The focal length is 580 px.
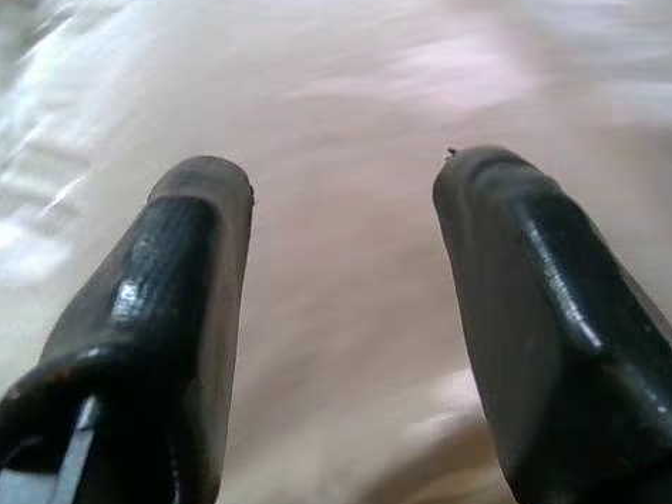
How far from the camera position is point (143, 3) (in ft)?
0.835

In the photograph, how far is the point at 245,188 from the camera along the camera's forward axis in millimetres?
92

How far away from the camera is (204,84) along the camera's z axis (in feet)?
0.713

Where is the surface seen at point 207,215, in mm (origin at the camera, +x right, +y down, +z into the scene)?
(-16, -4, 70)

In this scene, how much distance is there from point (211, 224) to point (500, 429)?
0.151 ft

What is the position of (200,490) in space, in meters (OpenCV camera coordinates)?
(-0.017, 0.029, 0.069)

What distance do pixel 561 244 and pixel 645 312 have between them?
1.1cm

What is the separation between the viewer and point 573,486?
63 millimetres

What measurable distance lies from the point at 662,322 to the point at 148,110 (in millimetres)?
205

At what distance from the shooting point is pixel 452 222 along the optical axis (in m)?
0.091

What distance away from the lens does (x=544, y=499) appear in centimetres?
6.7

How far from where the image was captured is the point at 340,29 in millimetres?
213

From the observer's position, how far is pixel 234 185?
0.085 m

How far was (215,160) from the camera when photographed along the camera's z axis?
9.2cm

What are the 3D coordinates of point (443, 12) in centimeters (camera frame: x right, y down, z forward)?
(3.9, -8.9, 21.0)

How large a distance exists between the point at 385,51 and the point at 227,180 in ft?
0.459
